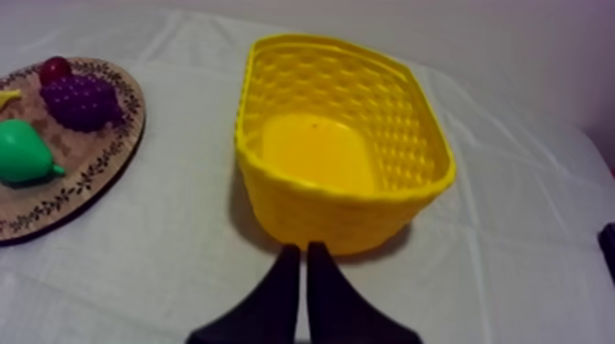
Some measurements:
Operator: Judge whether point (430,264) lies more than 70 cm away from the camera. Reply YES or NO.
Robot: NO
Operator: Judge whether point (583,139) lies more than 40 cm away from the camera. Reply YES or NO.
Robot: YES
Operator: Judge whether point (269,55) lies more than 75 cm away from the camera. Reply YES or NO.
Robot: NO
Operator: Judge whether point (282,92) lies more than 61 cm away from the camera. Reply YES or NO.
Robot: NO
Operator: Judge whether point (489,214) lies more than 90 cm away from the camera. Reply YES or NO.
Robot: NO
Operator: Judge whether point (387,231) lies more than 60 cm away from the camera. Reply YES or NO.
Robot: NO
